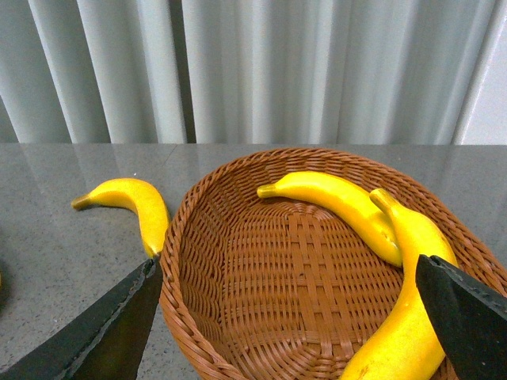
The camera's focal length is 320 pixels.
**Measure the gap from the fingertips to the banana at [134, 202].**
321 mm

